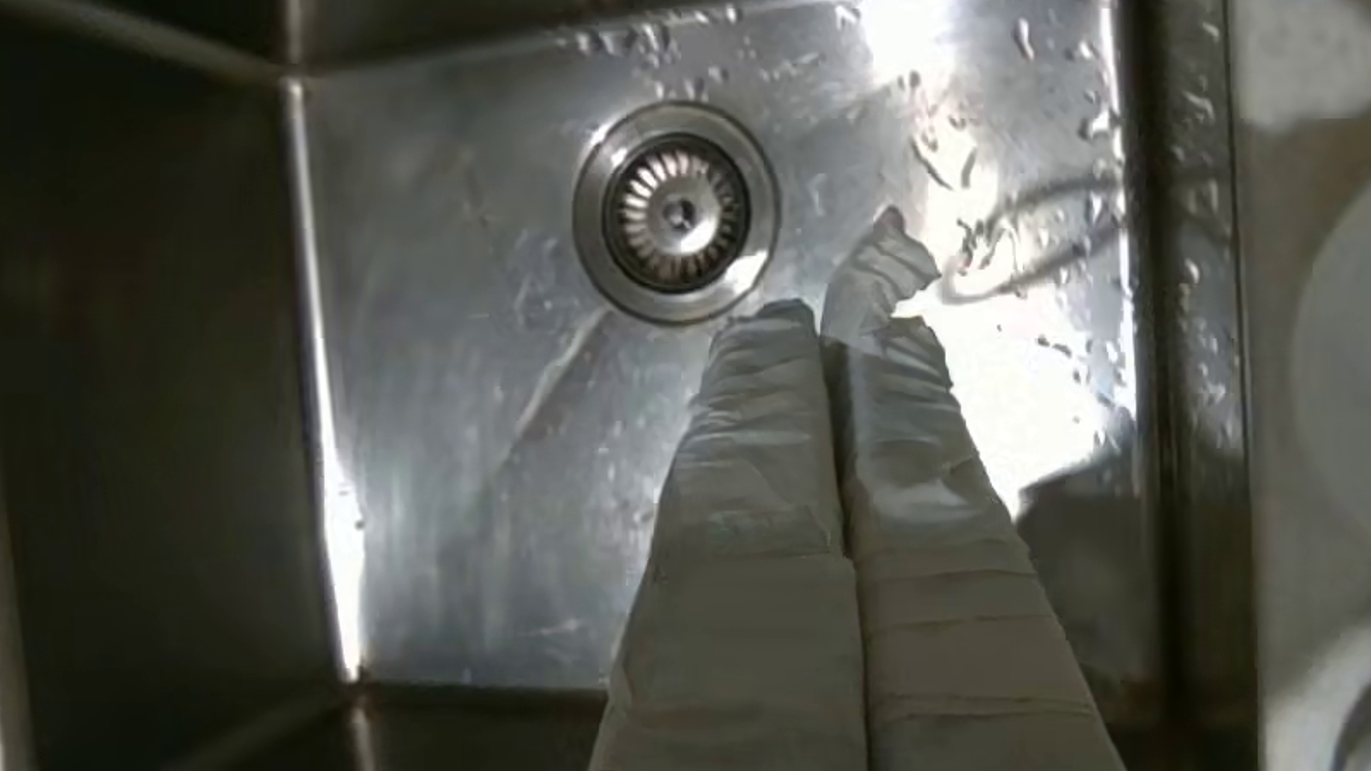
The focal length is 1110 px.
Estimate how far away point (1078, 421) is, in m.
0.536
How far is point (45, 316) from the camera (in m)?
0.529
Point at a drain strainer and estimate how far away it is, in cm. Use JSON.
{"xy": [675, 206], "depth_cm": 60.1}
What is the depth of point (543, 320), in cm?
63.6
